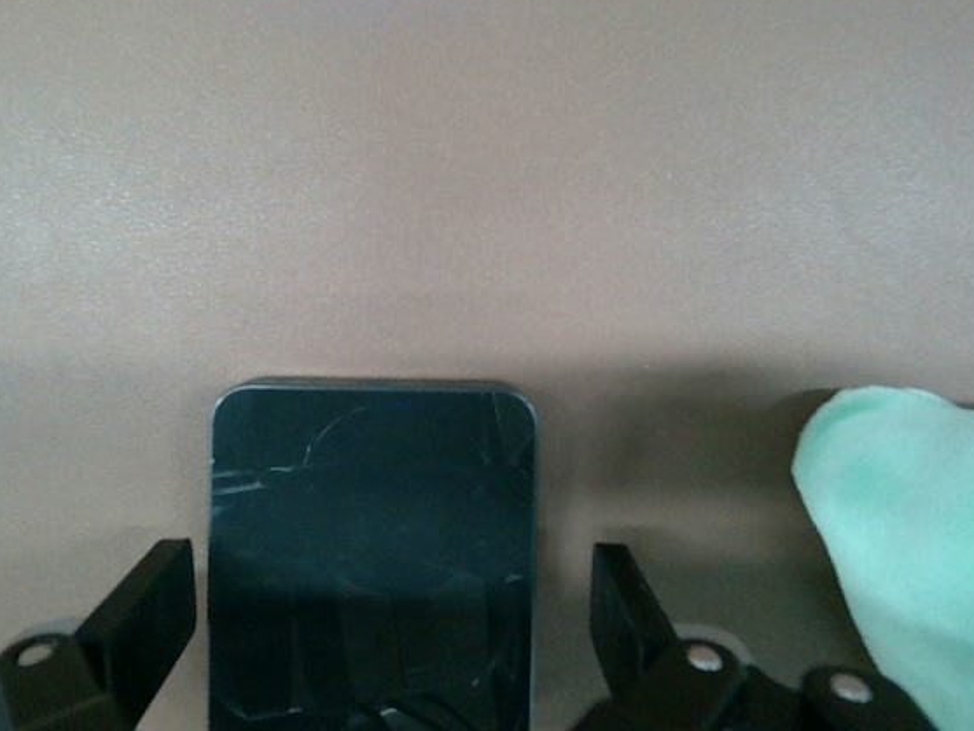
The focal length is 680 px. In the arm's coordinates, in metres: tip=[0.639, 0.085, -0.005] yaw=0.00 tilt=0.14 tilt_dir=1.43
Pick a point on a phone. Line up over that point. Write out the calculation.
Phone: at (373, 553)
Going straight down, the gripper lands at: (398, 560)
Offset right in the image ≈ -0.005 m
Offset up in the image ≈ 0.006 m
Image right, in the arm's axes = (cos(yaw), sin(yaw)) = (cos(0.00), sin(0.00)) = (1.000, 0.000)
Image up, in the arm's axes = (-sin(yaw), cos(yaw)) = (0.000, 1.000)
Move = offset right × image right + offset up × image up = -0.005 × (1.000, 0.000) + 0.006 × (0.000, 1.000) = (-0.005, 0.006) m
Target = tip + move = (0.639, 0.085) + (-0.005, 0.006) = (0.634, 0.091) m
Distance to move = √((-0.005)² + 0.006²) = 0.008 m
Lined up before moving (within 0.02 m)? 0.008 < 0.02, so yes
